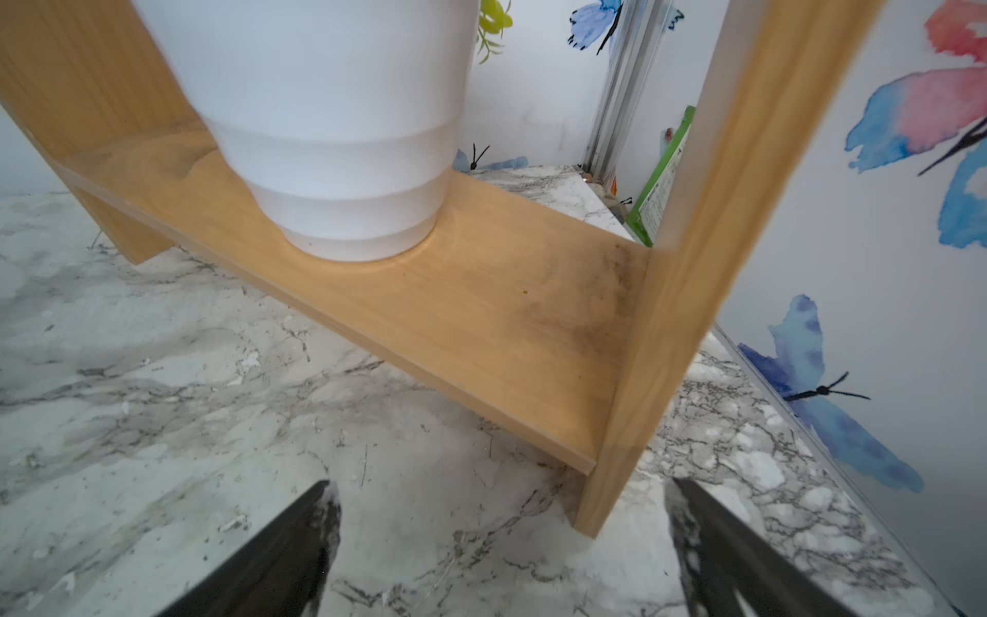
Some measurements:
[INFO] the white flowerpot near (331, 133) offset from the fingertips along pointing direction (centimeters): 7.2
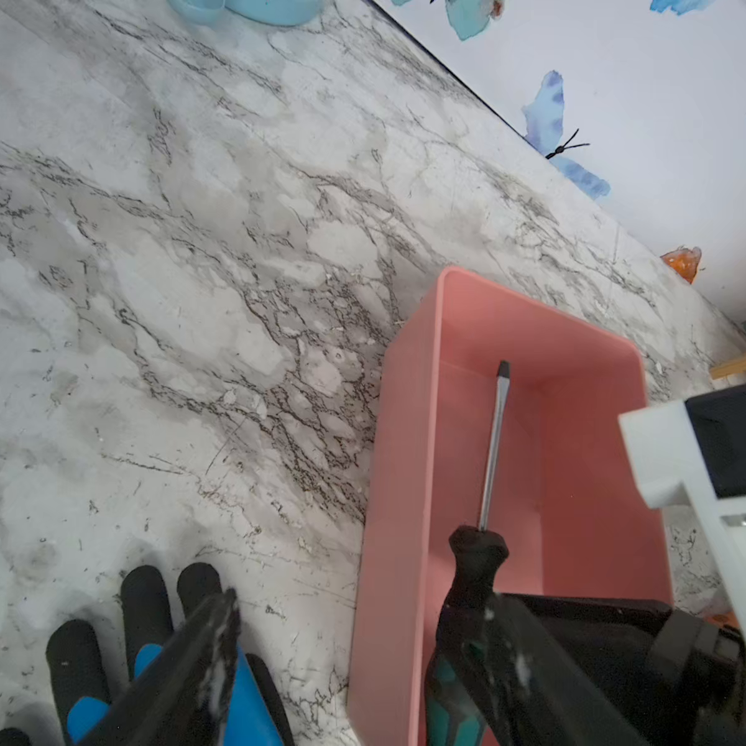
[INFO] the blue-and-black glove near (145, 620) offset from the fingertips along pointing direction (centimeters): 5.4
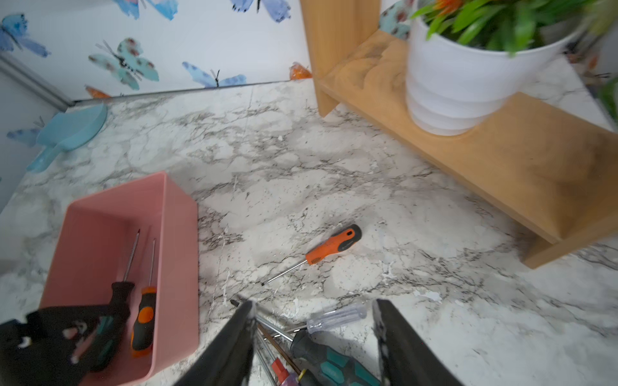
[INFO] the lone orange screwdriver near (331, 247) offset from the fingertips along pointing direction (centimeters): 16.7
